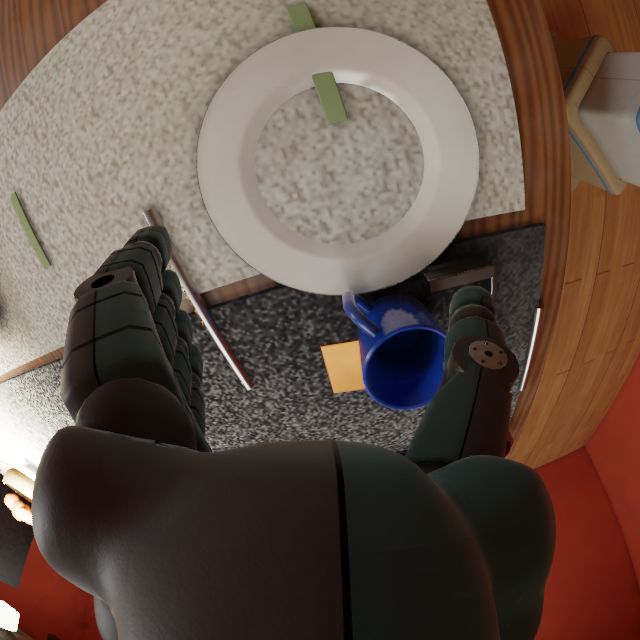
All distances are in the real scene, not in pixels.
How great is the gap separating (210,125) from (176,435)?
0.843 feet

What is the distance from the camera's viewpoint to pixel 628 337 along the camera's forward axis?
1376 mm

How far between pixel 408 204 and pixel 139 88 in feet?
0.933

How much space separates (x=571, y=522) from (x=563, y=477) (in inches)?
22.13

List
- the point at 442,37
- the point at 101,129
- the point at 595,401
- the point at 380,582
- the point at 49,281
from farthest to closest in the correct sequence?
the point at 595,401 → the point at 49,281 → the point at 101,129 → the point at 442,37 → the point at 380,582

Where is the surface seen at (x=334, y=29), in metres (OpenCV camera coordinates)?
(0.012, -0.235, 0.160)

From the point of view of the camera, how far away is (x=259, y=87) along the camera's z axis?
19.1 centimetres

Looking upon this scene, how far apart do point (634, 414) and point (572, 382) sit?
1094 mm

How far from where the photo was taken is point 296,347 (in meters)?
0.358

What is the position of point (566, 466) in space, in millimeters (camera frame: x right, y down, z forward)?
(2826, 1680, 2302)

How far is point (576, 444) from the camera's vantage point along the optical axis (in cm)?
228.8

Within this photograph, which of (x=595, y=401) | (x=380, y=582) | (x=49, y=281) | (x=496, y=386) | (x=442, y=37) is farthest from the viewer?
(x=595, y=401)

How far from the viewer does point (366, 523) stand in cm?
2.4

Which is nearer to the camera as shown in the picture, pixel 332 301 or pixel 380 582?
pixel 380 582

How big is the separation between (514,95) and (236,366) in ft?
1.460

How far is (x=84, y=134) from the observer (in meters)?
0.199

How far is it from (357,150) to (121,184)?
0.777ft

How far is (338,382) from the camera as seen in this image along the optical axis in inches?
15.41

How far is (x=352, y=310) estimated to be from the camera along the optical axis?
0.824ft

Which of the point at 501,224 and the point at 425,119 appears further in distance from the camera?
the point at 501,224

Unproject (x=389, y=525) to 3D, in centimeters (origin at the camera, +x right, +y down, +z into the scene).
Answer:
(0.7, 2.0, 2.4)

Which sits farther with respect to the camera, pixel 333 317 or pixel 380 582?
pixel 333 317

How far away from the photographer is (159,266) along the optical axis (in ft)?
0.418
